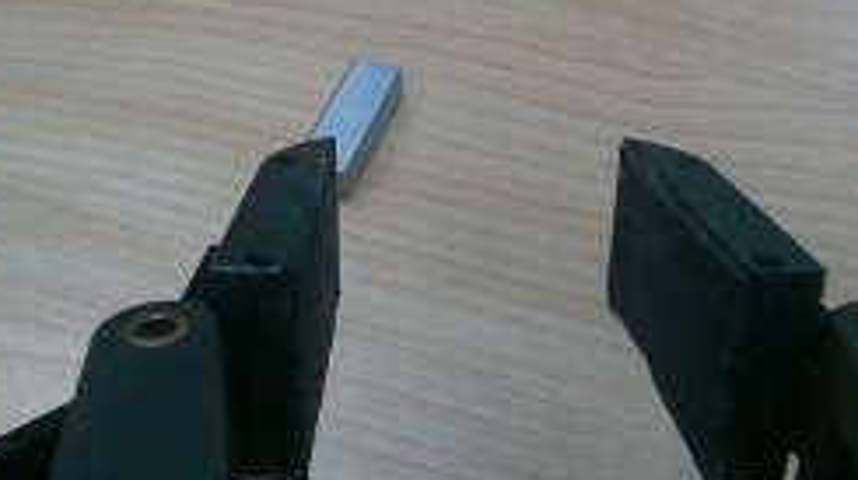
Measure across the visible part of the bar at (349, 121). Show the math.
Actual span ≈ 1.4 cm
Endpoints: (326, 109), (379, 137)
Span in pixels = √((379 − 326)² + (137 − 109)²) = 60 px
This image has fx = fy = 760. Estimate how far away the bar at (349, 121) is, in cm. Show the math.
Depth = focal length × actual span / span in pixels = 760 × 1.4 / 60 = 17.7 cm
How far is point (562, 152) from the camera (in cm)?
18.0
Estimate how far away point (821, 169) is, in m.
0.17
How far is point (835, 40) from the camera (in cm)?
20.2
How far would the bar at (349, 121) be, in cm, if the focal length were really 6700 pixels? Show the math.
Depth = focal length × actual span / span in pixels = 6700 × 1.4 / 60 = 156.3 cm
